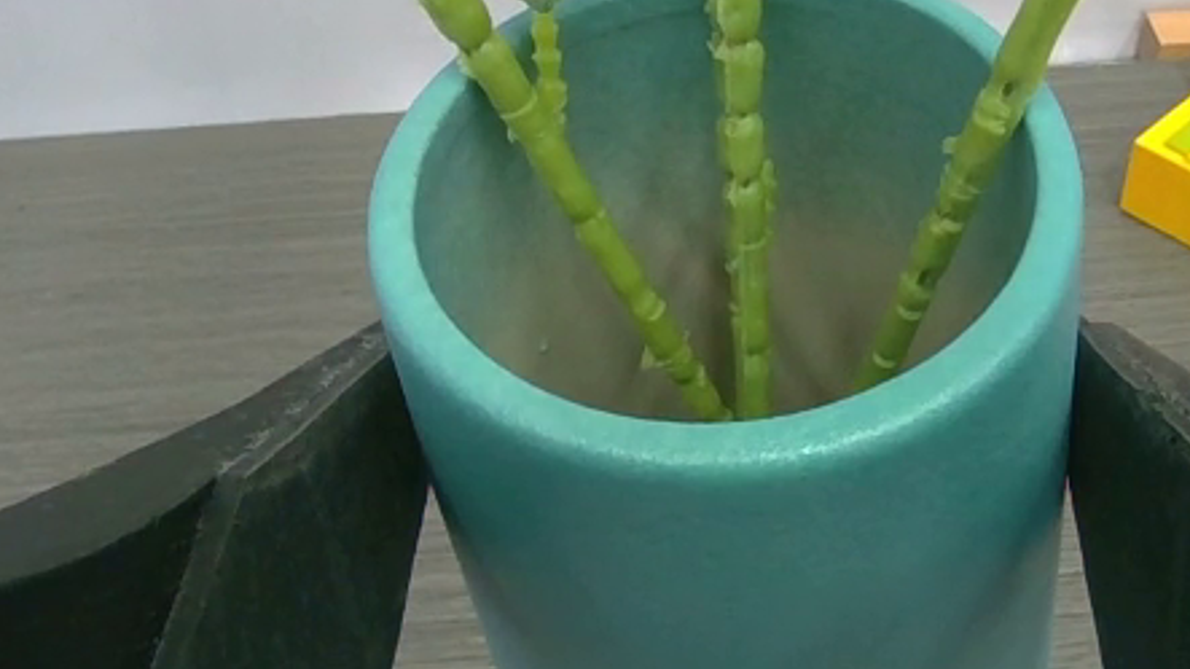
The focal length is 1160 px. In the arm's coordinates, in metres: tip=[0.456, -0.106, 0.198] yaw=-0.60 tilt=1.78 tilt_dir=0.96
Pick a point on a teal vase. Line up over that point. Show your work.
Teal vase: pixel (764, 584)
Going straight down, the gripper lands at: (743, 351)
Gap right in the picture ≈ 0.004 m
Gap up in the picture ≈ -0.050 m
Picture right, in the arm's axes = (cos(yaw), sin(yaw)) = (cos(-0.60), sin(-0.60)) = (0.825, -0.565)
Picture up, in the arm's axes = (-sin(yaw), cos(yaw)) = (0.565, 0.825)
Move = gap right × picture right + gap up × picture up = 0.004 × (0.825, -0.565) + (-0.050) × (0.565, 0.825) = (-0.025, -0.044) m
Target = tip + move = (0.456, -0.106) + (-0.025, -0.044) = (0.431, -0.150) m
Length of the move = √((-0.025)² + (-0.044)²) = 0.051 m
Lined up before the move (within 0.02 m)? 0.051 ≥ 0.02, so no
